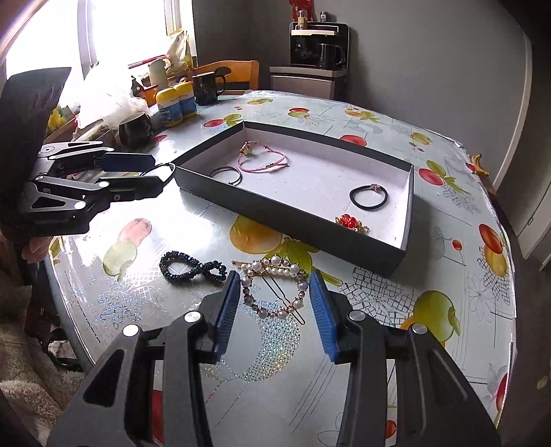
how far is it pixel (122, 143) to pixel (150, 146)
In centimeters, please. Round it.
About 9 centimeters, straight-line.
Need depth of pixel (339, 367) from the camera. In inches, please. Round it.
5 inches, roughly.
